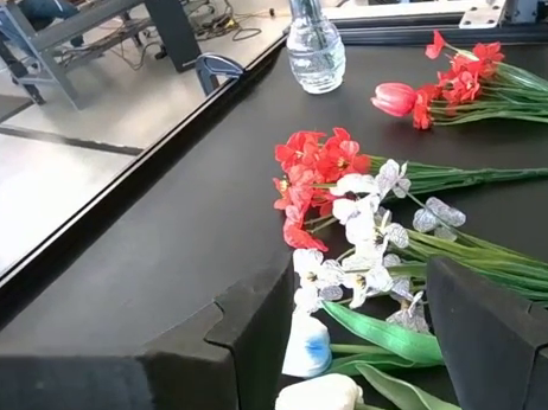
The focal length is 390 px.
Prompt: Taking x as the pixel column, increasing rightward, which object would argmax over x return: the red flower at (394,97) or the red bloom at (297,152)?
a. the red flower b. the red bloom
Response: a

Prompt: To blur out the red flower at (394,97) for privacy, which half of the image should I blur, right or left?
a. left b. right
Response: b

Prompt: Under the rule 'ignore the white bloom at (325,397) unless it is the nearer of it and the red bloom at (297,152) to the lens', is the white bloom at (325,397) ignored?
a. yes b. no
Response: b

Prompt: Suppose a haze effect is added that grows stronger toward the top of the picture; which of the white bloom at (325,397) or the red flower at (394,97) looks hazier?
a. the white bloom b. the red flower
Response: b

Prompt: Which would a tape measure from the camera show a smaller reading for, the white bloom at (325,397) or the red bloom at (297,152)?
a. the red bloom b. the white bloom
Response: b

